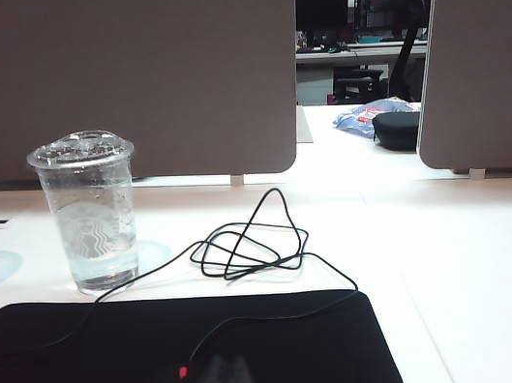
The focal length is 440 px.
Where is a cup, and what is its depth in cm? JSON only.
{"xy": [82, 168], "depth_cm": 39.6}
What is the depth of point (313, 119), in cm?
120.8
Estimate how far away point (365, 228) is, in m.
0.58
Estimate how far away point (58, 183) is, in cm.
40.1
